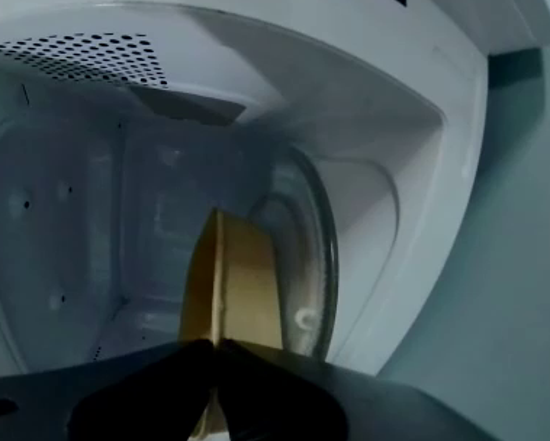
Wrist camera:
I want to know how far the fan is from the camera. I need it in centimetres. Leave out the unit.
not in frame
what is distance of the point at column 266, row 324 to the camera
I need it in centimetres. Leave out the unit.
12.2
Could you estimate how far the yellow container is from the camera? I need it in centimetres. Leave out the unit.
12.4
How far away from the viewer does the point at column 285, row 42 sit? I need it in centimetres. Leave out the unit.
5.0
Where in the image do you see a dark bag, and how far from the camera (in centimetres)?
no dark bag visible
